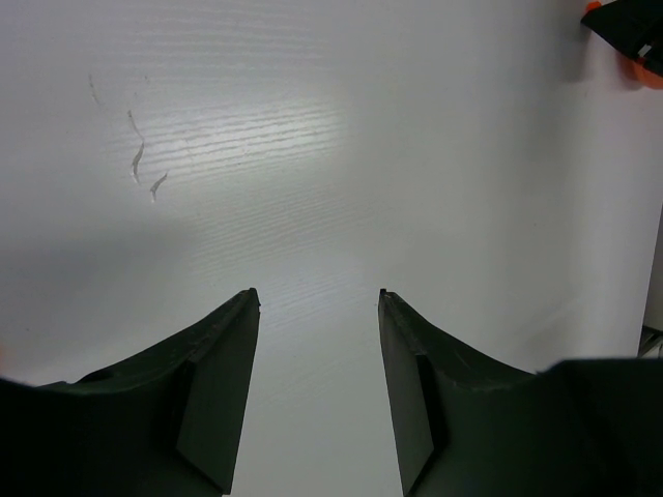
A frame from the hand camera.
[INFO] distance from camera to the spot at pixel x=118, y=29: 20.4cm
[INFO] 3D dist the spot at pixel x=483, y=75 to the spot at pixel x=263, y=221: 23.9cm
[INFO] the spot at pixel x=483, y=75 camera range: 35.6cm
[INFO] nearer item, the spot at pixel x=224, y=443 vs the spot at pixel x=557, y=39: The spot at pixel x=224, y=443
